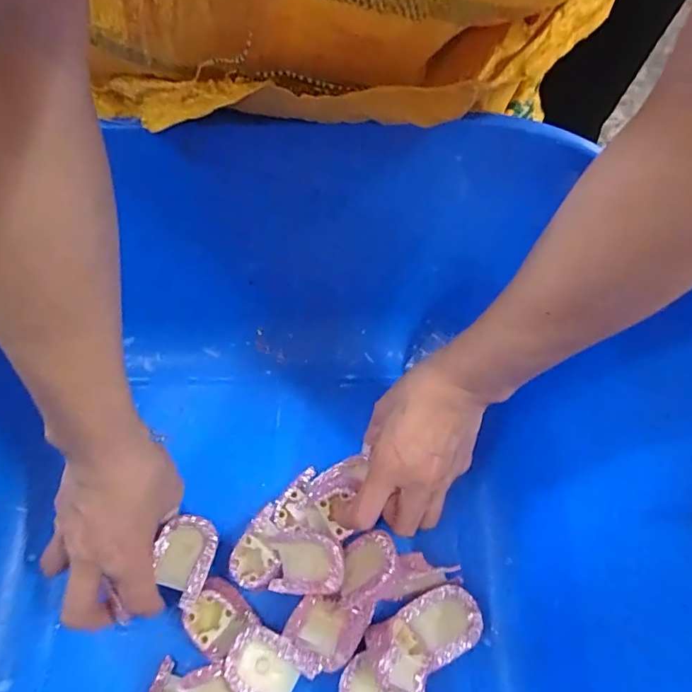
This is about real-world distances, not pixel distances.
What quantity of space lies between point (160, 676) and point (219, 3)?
0.394m

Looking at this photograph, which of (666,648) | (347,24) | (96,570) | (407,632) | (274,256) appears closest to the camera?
(347,24)

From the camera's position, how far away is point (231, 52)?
0.248 m

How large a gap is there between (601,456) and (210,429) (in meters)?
0.286

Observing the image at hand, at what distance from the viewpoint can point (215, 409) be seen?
15.98 inches

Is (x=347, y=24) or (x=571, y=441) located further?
(x=571, y=441)

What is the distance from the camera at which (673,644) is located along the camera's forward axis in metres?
0.251

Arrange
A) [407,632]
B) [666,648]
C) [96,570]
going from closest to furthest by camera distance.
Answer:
[666,648]
[96,570]
[407,632]

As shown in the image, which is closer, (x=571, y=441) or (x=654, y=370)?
(x=654, y=370)

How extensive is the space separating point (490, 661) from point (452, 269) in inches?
10.67

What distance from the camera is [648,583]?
0.266 m

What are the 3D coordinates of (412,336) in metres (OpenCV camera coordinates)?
(0.056, -0.008, 0.413)

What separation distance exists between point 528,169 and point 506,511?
0.230 meters

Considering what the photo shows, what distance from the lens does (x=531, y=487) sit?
1.088 feet

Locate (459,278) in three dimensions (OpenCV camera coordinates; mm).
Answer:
(88, -52, 376)

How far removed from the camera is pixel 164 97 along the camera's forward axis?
288 mm

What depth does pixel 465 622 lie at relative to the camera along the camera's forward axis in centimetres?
31.8

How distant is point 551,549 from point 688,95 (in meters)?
0.261

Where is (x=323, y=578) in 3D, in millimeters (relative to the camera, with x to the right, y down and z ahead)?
(-14, 152, 319)

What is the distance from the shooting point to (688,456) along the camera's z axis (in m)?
0.253

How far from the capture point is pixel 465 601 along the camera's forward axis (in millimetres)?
322

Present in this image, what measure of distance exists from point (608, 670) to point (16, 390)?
432mm
